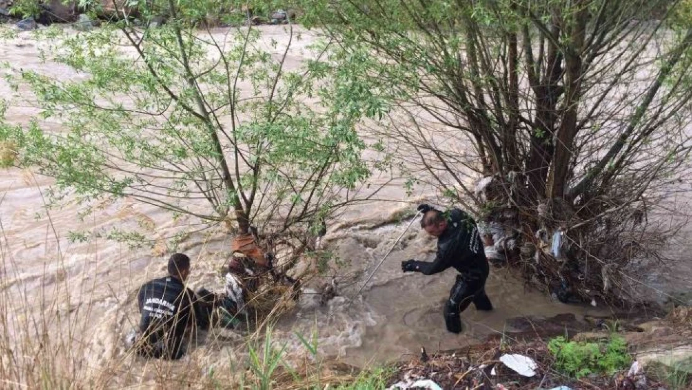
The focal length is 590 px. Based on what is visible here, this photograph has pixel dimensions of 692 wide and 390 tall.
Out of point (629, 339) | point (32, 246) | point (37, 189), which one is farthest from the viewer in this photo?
point (37, 189)

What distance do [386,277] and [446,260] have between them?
1517 mm

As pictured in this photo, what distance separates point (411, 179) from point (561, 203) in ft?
5.20

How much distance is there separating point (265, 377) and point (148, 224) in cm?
505

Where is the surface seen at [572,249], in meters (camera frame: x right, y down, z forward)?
(2.35, 0.56, 6.12)

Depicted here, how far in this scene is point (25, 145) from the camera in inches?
210

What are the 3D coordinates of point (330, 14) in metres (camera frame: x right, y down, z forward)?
(-0.14, -1.70, 5.59)

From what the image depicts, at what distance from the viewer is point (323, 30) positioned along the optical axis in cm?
586

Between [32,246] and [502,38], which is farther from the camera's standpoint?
[32,246]

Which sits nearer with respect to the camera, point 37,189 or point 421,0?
point 421,0

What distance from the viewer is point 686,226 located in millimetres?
7957

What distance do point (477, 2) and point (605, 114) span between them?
2.00 metres

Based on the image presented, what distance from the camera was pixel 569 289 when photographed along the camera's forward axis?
626 centimetres

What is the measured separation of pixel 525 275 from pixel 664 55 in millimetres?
2675

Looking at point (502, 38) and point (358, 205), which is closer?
point (502, 38)

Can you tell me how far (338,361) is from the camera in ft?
17.5

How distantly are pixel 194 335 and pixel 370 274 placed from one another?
7.54 feet

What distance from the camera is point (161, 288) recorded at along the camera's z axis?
5.19m

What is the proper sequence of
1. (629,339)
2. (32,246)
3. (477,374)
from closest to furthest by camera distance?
(477,374), (629,339), (32,246)

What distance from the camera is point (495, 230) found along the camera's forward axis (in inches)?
260

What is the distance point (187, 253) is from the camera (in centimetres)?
723

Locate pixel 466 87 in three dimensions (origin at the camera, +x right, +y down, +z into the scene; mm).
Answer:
(1198, -1065, 5871)

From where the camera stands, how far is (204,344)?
17.1 ft
